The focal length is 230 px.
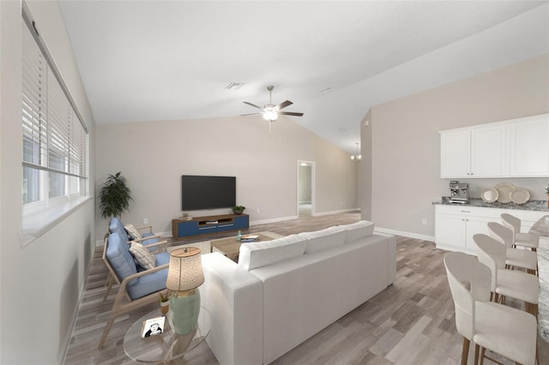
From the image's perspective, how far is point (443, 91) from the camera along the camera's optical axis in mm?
4871

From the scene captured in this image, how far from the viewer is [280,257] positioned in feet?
6.50

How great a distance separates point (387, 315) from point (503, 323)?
1174 millimetres

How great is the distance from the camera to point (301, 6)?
6.98 feet

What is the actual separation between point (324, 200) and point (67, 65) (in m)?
8.27

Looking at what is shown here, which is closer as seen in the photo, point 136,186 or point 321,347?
point 321,347

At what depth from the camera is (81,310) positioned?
2432 millimetres

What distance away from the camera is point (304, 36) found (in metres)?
2.63

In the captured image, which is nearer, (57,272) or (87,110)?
(57,272)

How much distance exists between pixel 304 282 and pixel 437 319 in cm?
152

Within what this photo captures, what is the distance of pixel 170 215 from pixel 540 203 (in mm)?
7207

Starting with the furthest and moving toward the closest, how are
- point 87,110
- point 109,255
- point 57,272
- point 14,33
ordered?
point 87,110, point 109,255, point 57,272, point 14,33

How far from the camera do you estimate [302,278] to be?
6.08 feet

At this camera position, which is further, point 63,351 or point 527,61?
point 527,61

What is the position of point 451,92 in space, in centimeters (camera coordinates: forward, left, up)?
(477, -369, 186)

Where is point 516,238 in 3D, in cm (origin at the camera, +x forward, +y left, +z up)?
(278, -294, -68)

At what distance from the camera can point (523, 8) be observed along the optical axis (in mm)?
2805

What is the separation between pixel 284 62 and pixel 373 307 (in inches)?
129

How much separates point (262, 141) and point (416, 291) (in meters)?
5.64

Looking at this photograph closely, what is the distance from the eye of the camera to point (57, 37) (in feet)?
5.51

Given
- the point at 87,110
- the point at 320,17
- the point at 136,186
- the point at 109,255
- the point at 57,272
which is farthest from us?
the point at 136,186

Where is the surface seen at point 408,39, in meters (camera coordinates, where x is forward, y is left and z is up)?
(3.17, -1.86, 1.98)

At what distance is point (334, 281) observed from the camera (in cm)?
212
